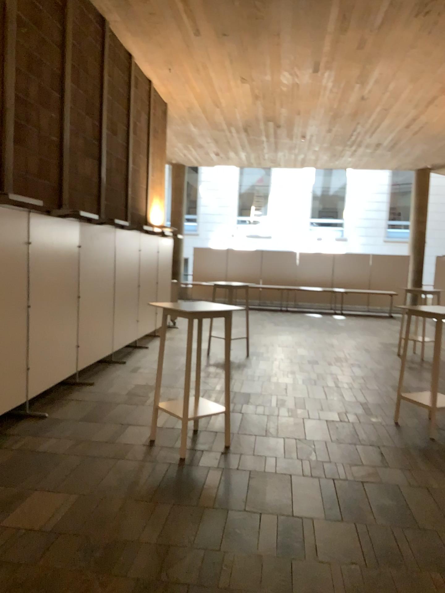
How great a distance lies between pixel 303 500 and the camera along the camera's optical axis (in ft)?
10.9

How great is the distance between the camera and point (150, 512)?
10.0ft

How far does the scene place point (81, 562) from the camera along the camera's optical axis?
8.30ft

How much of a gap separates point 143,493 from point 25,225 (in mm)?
2681

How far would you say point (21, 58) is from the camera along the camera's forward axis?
4.67m

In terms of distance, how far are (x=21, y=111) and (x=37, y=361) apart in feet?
7.84

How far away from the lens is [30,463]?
3639 millimetres

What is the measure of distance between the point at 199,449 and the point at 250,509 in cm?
98

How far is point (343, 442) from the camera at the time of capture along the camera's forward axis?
440 centimetres

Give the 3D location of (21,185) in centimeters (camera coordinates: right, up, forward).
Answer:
(-191, 100, 475)

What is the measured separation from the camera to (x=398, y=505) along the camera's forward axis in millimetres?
3332

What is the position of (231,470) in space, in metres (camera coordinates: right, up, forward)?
(0.08, -1.35, 3.73)

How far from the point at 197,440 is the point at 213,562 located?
1.66m

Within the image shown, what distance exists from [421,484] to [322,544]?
1283 mm

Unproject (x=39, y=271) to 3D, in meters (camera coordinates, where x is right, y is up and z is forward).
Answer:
(-1.77, 0.18, 4.83)

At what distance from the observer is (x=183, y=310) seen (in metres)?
4.02

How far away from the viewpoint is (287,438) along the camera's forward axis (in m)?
4.44
